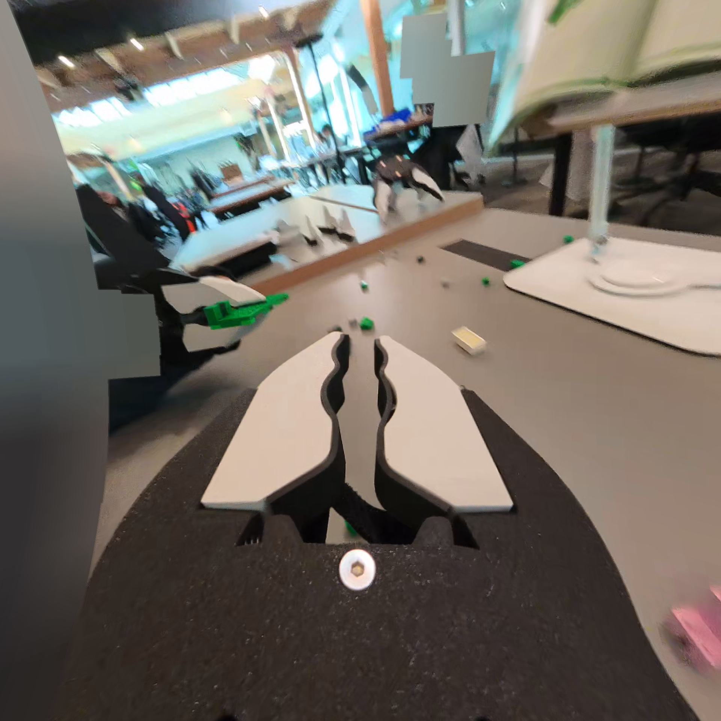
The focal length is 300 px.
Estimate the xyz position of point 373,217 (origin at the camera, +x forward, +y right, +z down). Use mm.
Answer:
(750, 33, -355)

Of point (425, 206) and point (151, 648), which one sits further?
point (425, 206)

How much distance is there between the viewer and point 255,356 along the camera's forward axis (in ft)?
1.332

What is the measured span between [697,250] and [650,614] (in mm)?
386

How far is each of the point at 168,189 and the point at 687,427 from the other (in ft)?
21.430

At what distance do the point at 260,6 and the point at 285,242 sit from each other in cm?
516.9

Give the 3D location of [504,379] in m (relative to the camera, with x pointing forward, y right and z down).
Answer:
(0.262, 0.125, 0.016)

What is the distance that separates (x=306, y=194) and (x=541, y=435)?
66.21 inches

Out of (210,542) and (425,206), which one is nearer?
(210,542)

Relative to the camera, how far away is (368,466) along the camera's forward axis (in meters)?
0.229

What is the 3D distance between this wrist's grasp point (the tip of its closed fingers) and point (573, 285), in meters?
0.316

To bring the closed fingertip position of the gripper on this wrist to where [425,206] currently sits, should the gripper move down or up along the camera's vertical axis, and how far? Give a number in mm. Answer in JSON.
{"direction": "up", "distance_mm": 343}

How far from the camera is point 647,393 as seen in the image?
21.7 centimetres

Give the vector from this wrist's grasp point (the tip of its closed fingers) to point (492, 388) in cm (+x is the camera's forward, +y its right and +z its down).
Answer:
(11.5, 11.2, 3.3)

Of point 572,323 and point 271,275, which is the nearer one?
point 572,323

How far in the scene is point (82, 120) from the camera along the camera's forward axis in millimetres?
4784

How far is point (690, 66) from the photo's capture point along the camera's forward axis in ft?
0.676

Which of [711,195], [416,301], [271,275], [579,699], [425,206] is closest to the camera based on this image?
[579,699]

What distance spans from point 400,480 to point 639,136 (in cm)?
258.9

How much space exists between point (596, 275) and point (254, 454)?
40.4cm

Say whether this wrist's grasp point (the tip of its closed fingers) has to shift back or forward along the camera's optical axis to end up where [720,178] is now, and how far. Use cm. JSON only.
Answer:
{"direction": "forward", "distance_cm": 152.4}

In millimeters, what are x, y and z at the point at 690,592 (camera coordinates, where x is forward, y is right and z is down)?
(135, 147, 103)

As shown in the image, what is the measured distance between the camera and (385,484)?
0.235ft

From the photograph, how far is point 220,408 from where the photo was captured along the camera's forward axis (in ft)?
1.098

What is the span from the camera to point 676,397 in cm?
20.9

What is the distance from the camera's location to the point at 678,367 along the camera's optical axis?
22.7 cm

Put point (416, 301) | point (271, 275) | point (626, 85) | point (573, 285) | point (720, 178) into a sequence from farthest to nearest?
point (720, 178) → point (271, 275) → point (416, 301) → point (573, 285) → point (626, 85)
